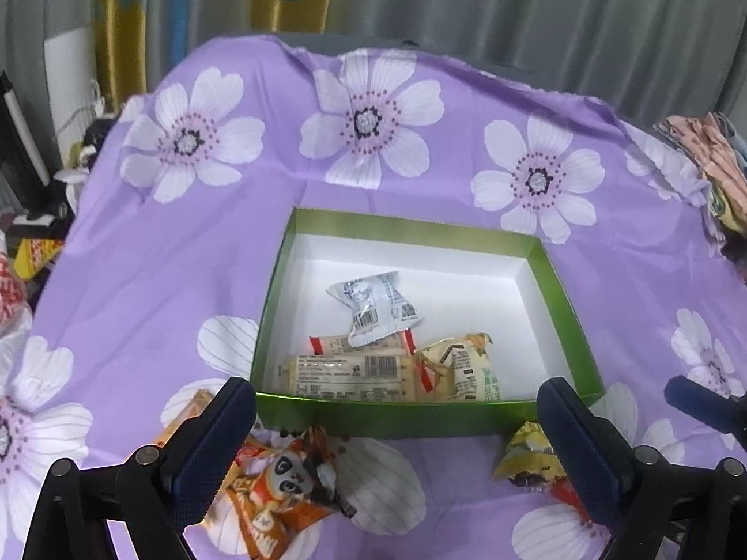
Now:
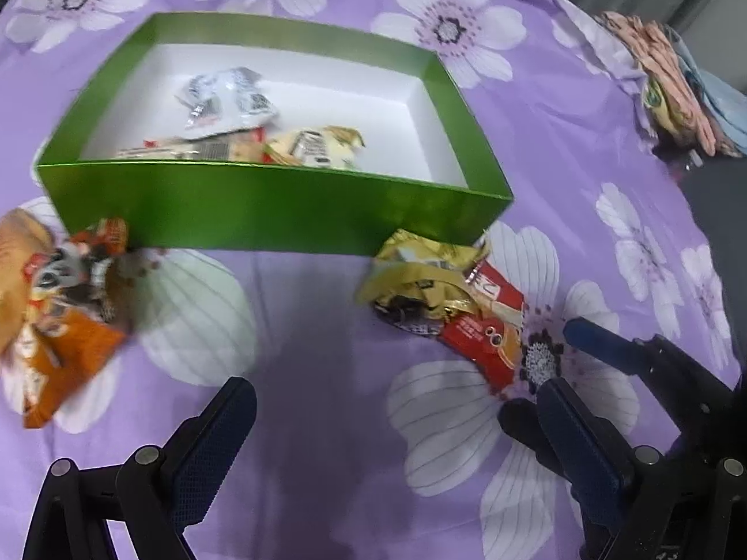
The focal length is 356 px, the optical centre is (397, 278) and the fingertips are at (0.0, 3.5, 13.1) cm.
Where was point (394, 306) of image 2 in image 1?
[520, 476]
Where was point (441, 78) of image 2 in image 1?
[543, 261]
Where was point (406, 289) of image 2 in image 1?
[531, 469]
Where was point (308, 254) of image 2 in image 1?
[456, 438]
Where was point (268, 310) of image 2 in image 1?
[431, 481]
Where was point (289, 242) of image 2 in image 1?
[444, 433]
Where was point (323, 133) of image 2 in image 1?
[465, 345]
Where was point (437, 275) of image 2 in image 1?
[552, 461]
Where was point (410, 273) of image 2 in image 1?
[534, 461]
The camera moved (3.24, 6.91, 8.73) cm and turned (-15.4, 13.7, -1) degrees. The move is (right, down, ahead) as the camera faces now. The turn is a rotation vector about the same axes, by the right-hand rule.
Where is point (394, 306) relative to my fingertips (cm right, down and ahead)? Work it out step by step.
In image 1: (520, 476)
Lens distortion: too large to triangulate
Depth by eye ≈ 19.1 cm
Right of the camera = (x - centre x) · depth / focal length = (394 - 397) · 19.1 / 356 = -0.2 cm
Down from the camera = (y - centre y) · depth / focal length = (306 - 278) · 19.1 / 356 = 1.5 cm
From the fingertips = (right, down, depth) - fingertips = (-0.2, 1.5, 19.1) - (0.0, 3.5, 13.1) = (-0.2, -2.0, 6.0) cm
Between the fingers? no
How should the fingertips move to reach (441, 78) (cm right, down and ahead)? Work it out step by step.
In image 1: (543, 261)
Lens distortion: too large to triangulate
Depth by eye ≈ 27.8 cm
Right of the camera ≈ 3.8 cm
Down from the camera ≈ -17.8 cm
From the fingertips = (right, down, depth) - fingertips = (3.8, -17.8, 27.8) - (0.0, 3.5, 13.1) = (3.8, -21.3, 14.7) cm
Between the fingers? no
